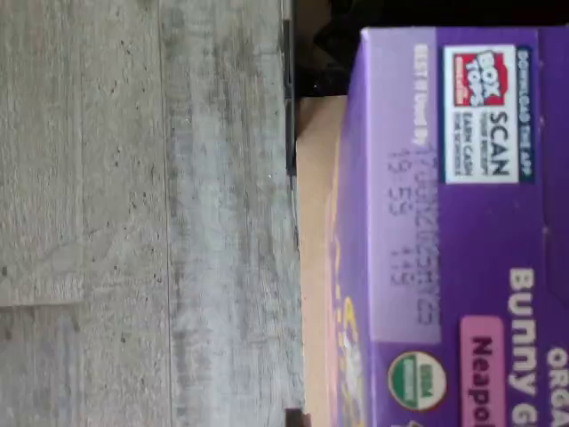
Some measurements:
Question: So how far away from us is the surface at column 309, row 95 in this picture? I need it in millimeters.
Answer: Approx. 305 mm.

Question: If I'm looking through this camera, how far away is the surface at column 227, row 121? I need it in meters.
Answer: Approx. 0.375 m.

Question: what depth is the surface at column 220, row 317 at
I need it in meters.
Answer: Approx. 0.364 m.

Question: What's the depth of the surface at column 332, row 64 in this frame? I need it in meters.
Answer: Approx. 0.269 m.

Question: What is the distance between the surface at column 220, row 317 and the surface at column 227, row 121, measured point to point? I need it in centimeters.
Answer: Approx. 13.5 cm.

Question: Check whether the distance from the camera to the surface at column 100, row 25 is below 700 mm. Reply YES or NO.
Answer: YES.

